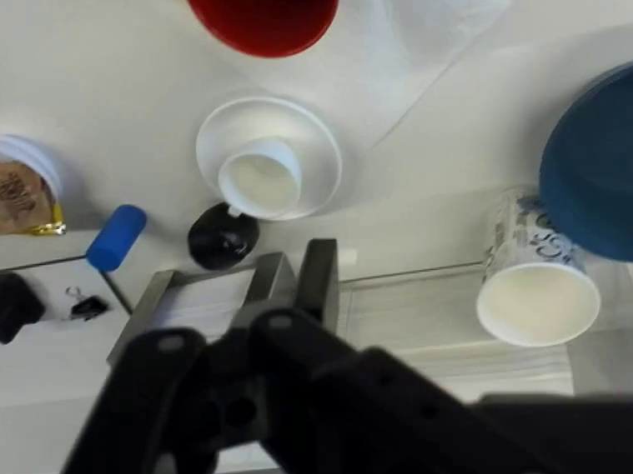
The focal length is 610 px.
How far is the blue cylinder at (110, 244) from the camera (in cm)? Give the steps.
Real span: about 6.6 cm
Edge pixels: (96, 267), (136, 207)
Apparent span = sqrt((136 - 96)^2 + (267 - 207)^2) = 72 px
Distance from the camera = focal length * real span / apparent span = 610 * 6.6 / 72 = 55.9 cm
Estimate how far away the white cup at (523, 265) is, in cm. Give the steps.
Real span: about 7.3 cm
Edge pixels: (487, 259), (588, 278)
Apparent span = sqrt((588 - 487)^2 + (278 - 259)^2) = 103 px
Distance from the camera = focal length * real span / apparent span = 610 * 7.3 / 103 = 43.2 cm
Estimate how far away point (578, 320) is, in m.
0.456
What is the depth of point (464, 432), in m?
0.079
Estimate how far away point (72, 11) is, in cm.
46.1
